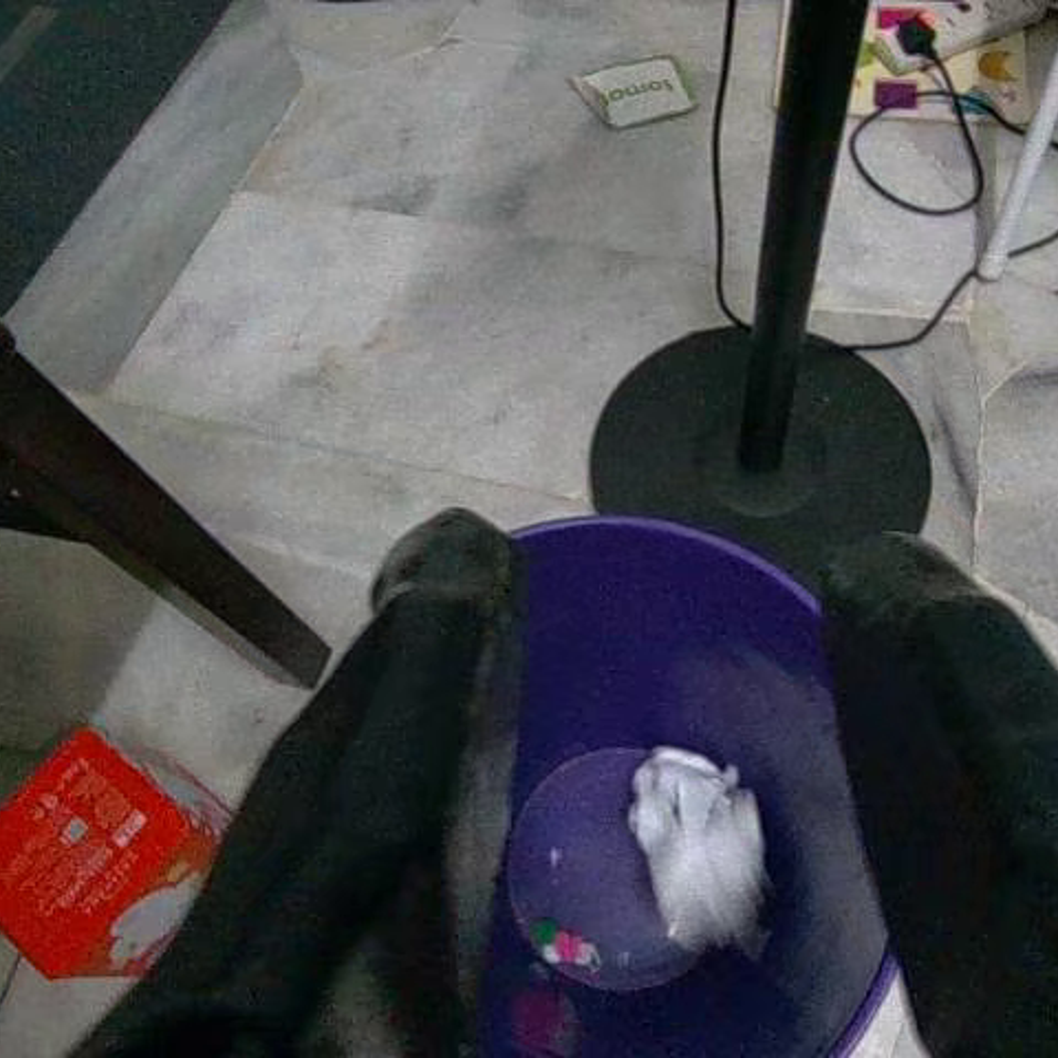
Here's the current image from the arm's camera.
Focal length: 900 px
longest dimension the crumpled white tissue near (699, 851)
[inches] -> My estimate is 4.9 inches.
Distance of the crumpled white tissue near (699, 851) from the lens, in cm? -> I'd say 60.7 centimetres.
